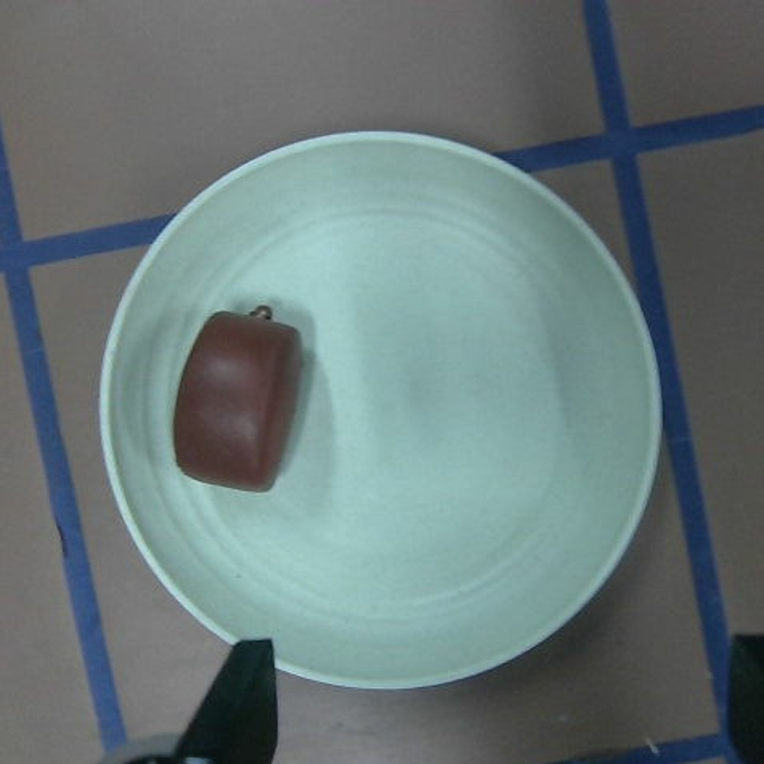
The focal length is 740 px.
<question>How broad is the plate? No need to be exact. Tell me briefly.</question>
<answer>Side to side, the width of the plate is about 20 centimeters.</answer>
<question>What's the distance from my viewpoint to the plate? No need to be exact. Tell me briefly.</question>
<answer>In this image, the depth of the plate is roughly 29 centimeters.</answer>
